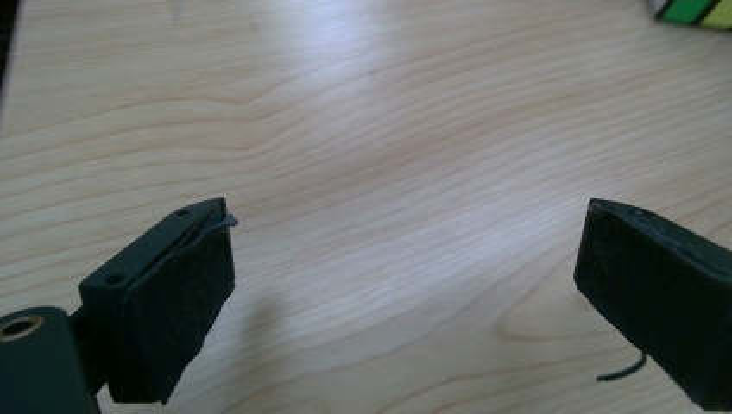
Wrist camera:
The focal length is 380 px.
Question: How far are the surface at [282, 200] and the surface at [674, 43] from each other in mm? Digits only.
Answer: 208

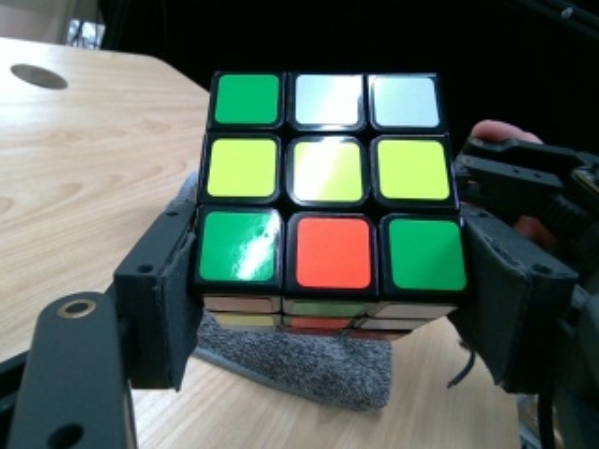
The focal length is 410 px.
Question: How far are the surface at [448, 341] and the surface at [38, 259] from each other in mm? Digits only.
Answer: 317

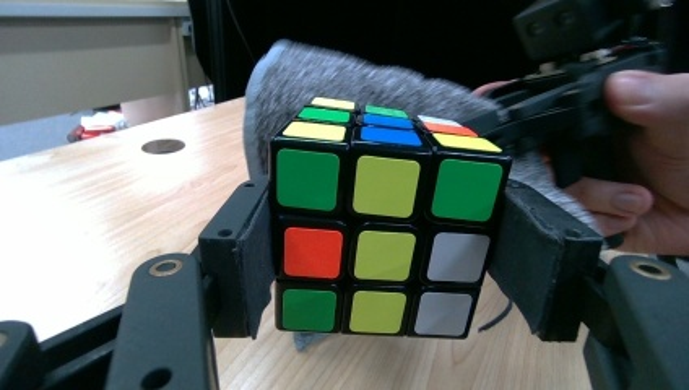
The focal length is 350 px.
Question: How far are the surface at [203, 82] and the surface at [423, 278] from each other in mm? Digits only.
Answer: 2020

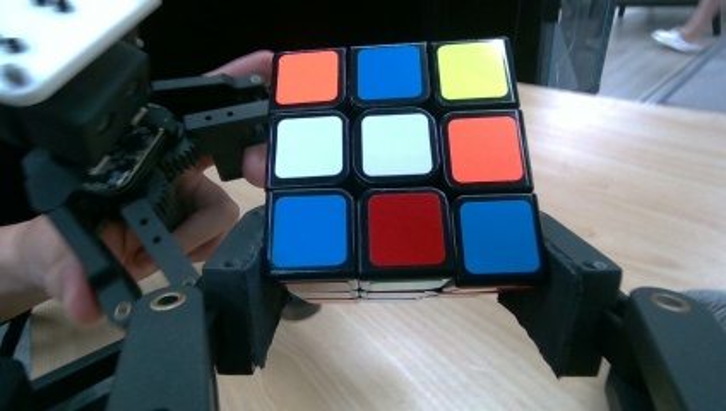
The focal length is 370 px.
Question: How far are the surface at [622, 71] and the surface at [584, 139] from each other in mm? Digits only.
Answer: 2181

